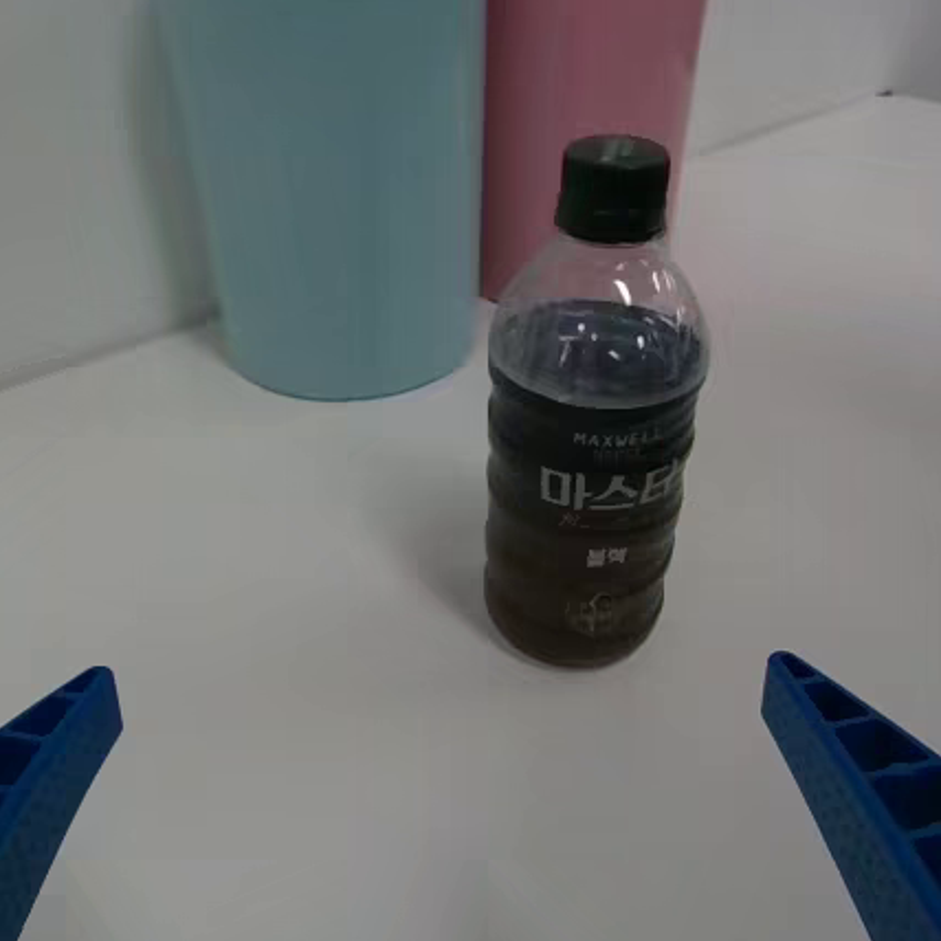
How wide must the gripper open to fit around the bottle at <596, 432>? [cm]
6.3 cm
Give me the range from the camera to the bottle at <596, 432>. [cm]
25.3 cm
